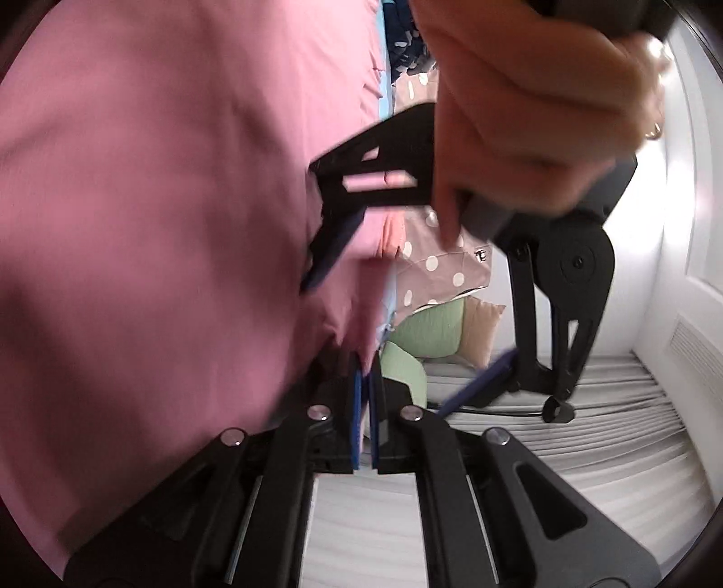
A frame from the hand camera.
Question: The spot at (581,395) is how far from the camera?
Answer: ~112.3 cm.

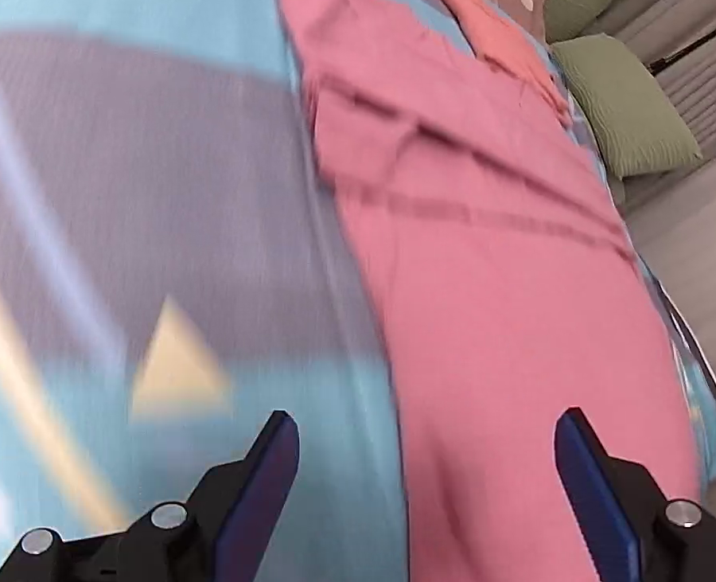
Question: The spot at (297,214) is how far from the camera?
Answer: ~22.0 cm.

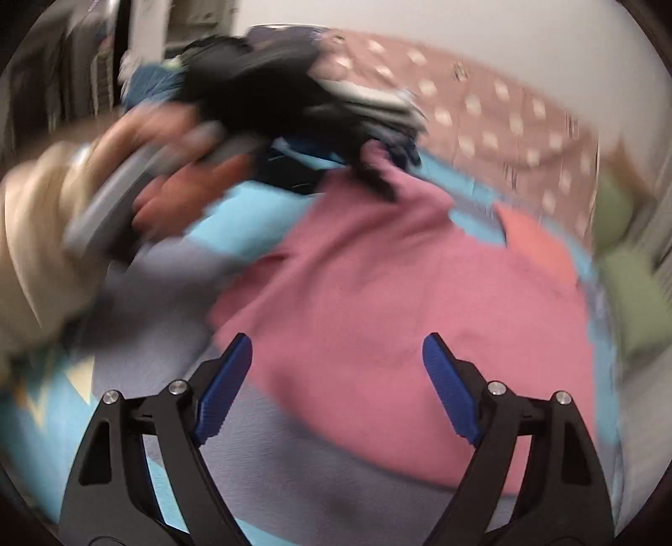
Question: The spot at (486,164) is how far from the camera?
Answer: ~70.9 cm.

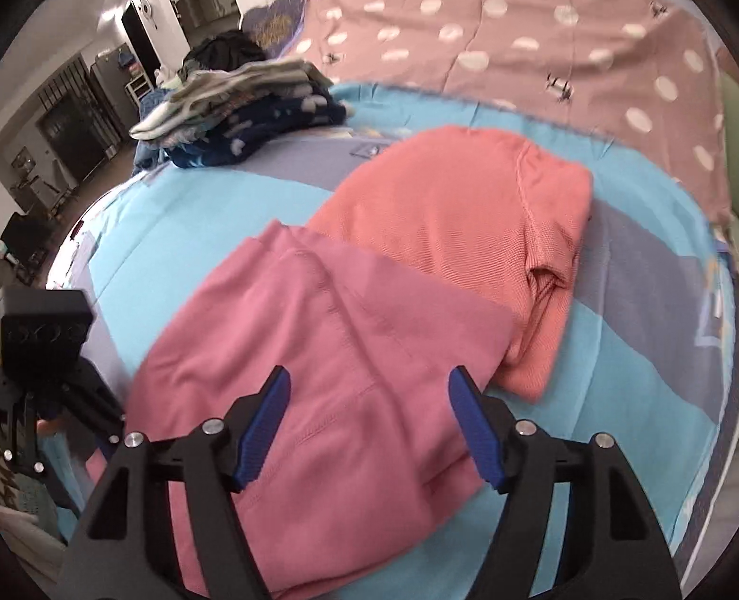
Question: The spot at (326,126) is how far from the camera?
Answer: ~41.0 cm.

